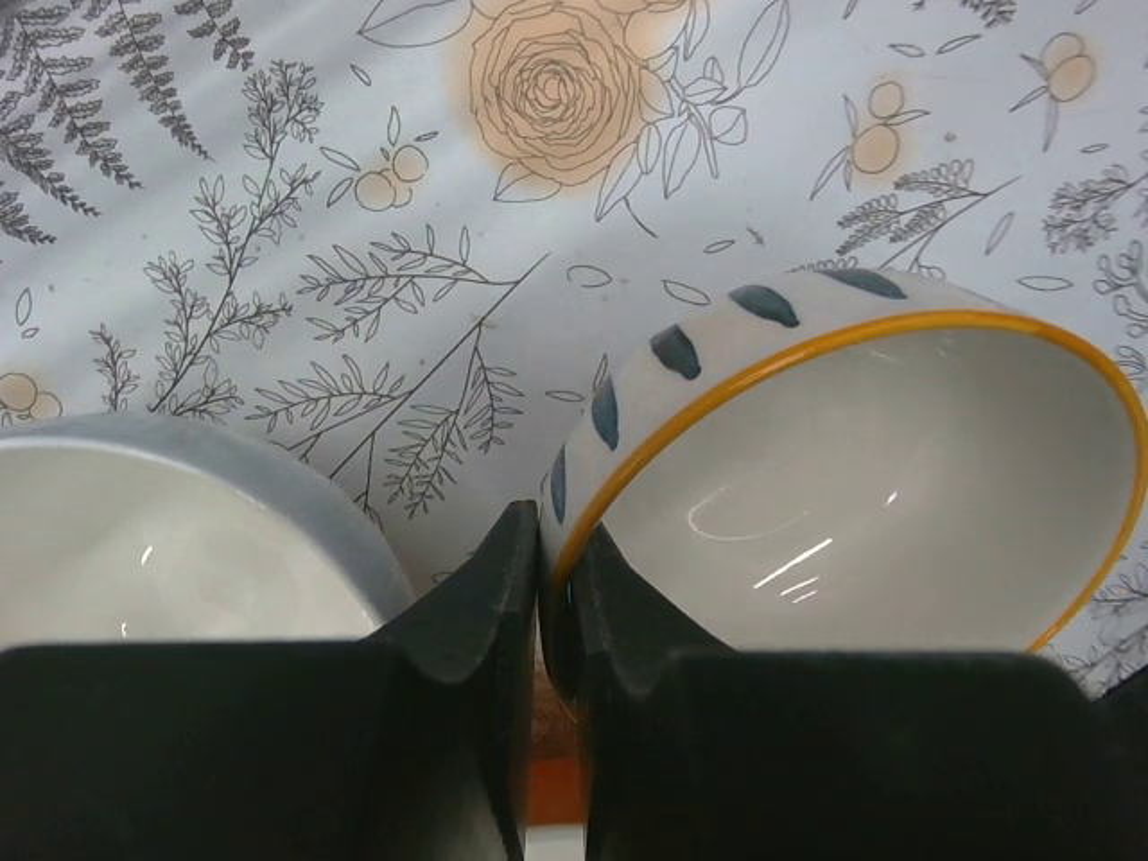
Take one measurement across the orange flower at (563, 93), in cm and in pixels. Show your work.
True size: about 3.9 cm
Opposite edges: (470, 93), (639, 93)
Size in pixels = 639 - 470 = 169 px
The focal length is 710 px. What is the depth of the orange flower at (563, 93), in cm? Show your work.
Distance from the camera = focal length * true size / size in pixels = 710 * 3.9 / 169 = 16.4 cm
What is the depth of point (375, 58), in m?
0.158
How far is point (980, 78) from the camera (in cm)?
16.3
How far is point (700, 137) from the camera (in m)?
0.165
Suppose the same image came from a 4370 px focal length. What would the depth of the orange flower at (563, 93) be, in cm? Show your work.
Distance from the camera = focal length * true size / size in pixels = 4370 * 3.9 / 169 = 100.8 cm
